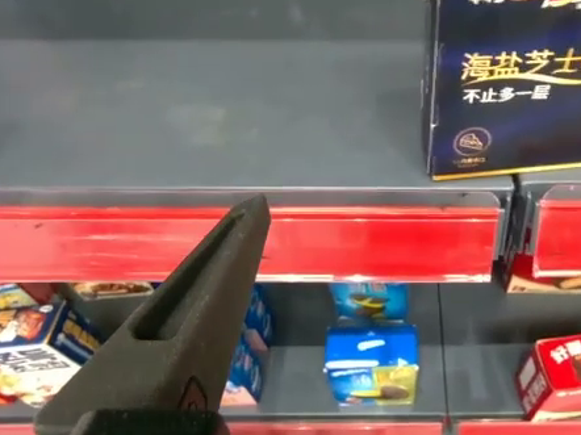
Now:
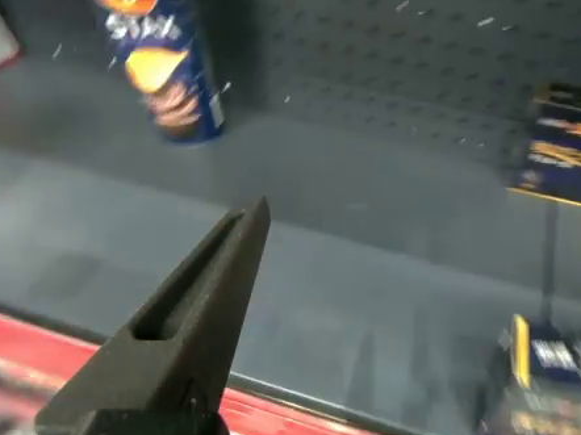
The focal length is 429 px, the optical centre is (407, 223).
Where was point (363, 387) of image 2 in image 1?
[266, 163]
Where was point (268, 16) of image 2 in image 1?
out of view
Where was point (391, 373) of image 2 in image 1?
[301, 144]
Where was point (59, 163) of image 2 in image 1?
out of view
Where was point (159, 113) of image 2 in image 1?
out of view
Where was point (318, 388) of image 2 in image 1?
[203, 178]
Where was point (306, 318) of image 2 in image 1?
[175, 117]
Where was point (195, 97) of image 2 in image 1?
out of view
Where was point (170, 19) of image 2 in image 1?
out of view
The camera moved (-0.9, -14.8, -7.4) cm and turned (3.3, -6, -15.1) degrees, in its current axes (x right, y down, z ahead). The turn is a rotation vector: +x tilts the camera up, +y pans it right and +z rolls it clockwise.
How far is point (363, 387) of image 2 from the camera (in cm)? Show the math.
Same point in image 1: (266, 163)
Lens distortion: small
With the camera's turn undone = (266, 163) rotated by (-3.3, 6, 15.1) degrees = (331, 161)
Disparity in y = 161 - 387 = -226 px
Pixels from centre = 161 - 223 = -62 px
Depth = (focal length * move down - pixels from centre * move ahead) / disparity = (429 * (-14.8) - (-62) * (-7.4)) / (-226) = (-6349.2 - 458.8) / (-226) = -6808 / (-226) = 30.1 cm
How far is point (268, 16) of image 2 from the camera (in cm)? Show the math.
Same point in image 1: out of view, so can't triangulate
Depth: about 41.9 cm
